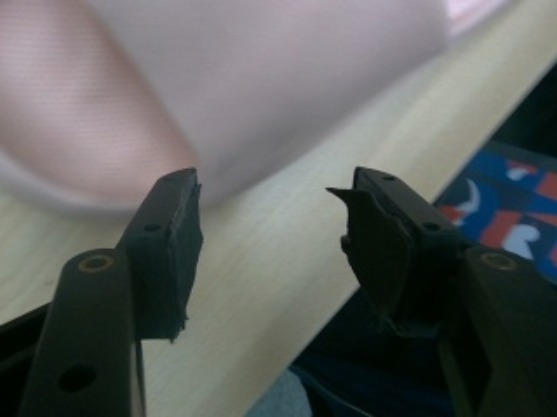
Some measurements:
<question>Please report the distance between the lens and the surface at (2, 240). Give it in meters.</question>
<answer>Maybe 0.138 m.</answer>
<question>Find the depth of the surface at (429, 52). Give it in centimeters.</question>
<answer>Close to 17.1 cm.</answer>
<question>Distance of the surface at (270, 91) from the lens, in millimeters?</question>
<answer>Somewhere near 151 mm.</answer>
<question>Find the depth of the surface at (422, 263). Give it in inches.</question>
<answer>Somewhere near 3.2 in.</answer>
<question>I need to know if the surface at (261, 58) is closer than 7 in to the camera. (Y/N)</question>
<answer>Y.</answer>
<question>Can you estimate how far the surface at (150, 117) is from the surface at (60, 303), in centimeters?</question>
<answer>The distance is about 9.9 cm.</answer>
